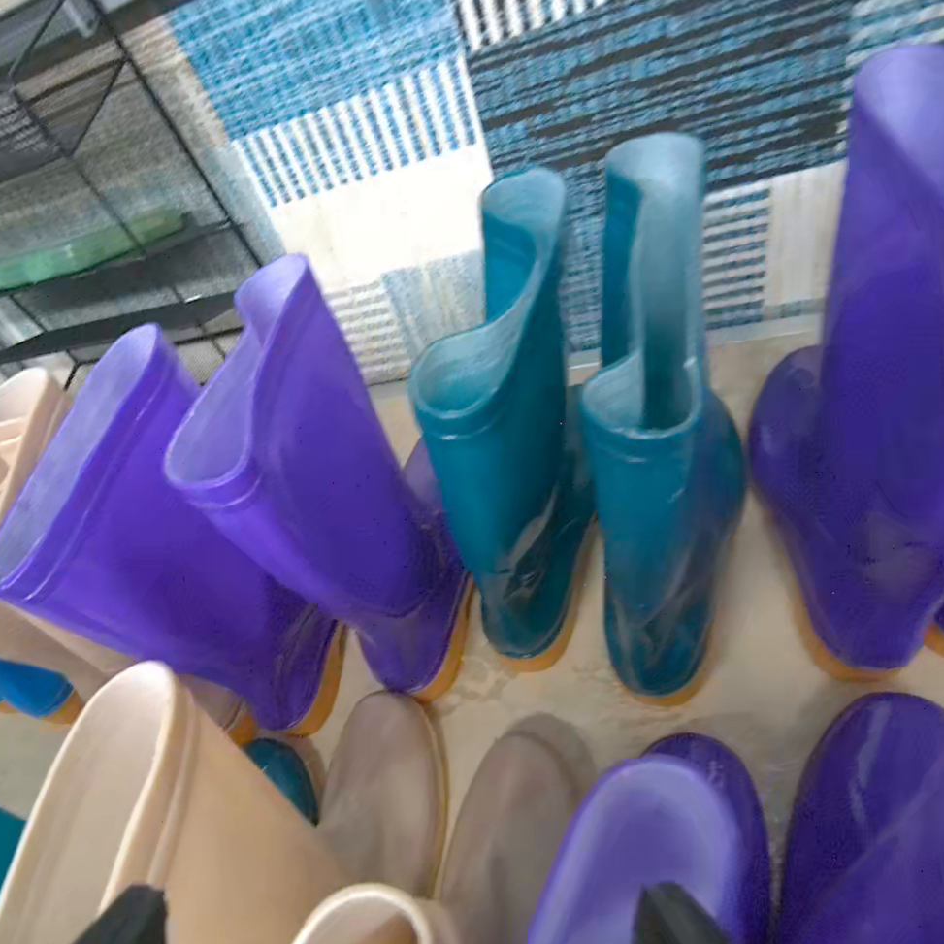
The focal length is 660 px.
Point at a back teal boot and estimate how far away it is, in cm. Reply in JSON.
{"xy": [660, 429], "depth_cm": 22.6}
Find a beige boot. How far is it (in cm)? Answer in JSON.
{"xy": [155, 809], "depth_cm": 20.6}
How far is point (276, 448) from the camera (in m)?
0.31
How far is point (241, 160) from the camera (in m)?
0.59
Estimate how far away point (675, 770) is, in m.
0.16
